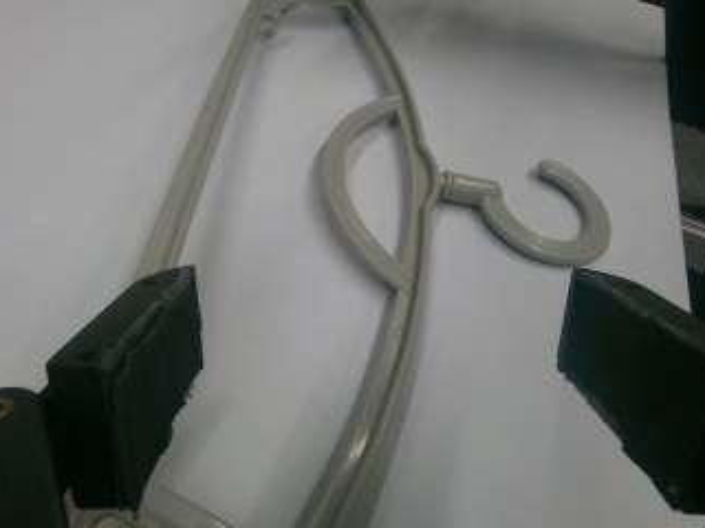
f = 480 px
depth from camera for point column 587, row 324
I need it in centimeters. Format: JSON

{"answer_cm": 9.0}

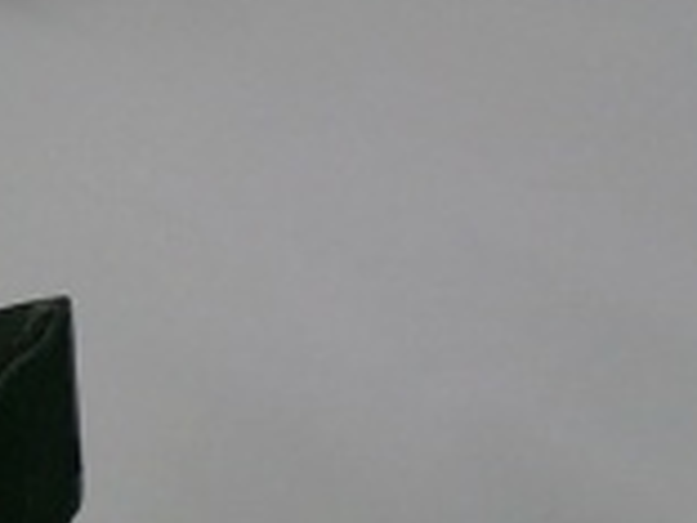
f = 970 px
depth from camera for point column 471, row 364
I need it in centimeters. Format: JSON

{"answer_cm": 25.7}

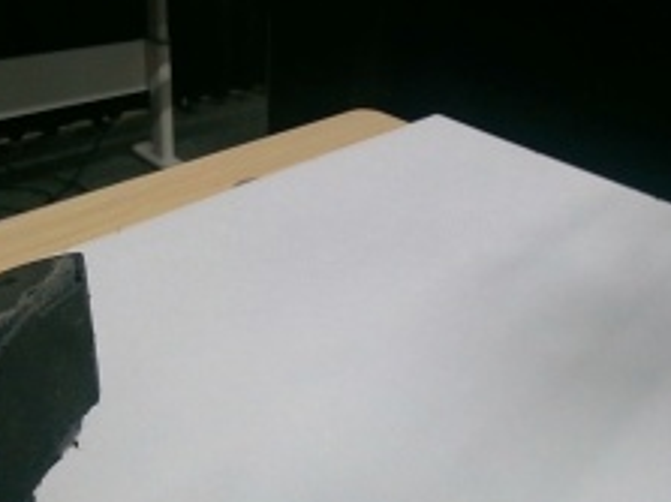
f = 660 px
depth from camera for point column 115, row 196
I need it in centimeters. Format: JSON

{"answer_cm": 54.8}

